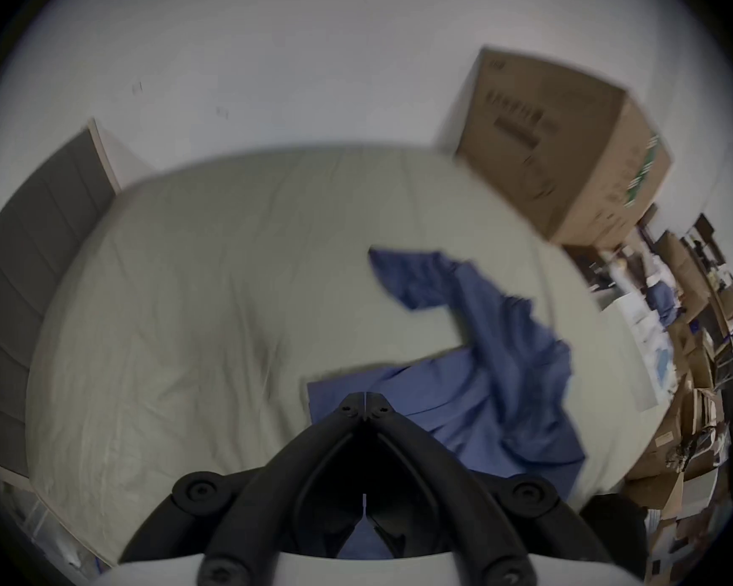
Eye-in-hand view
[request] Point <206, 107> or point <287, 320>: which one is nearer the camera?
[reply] Point <287, 320>.
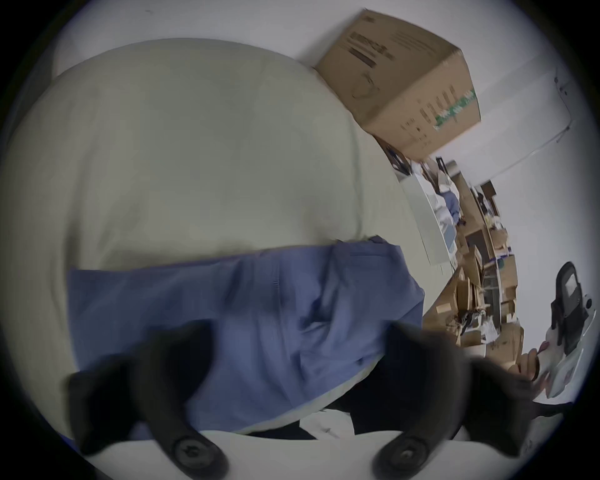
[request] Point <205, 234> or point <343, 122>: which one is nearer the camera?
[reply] Point <205, 234>.
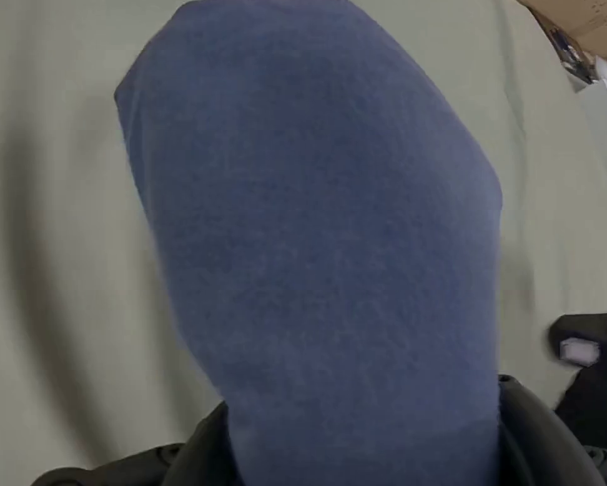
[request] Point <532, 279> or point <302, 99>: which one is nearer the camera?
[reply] Point <302, 99>.
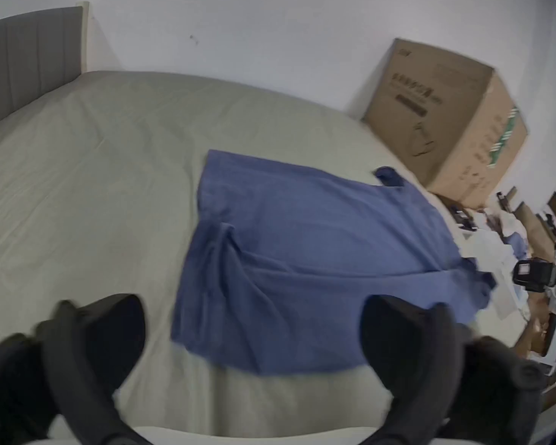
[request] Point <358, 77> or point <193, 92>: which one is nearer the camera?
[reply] Point <193, 92>.
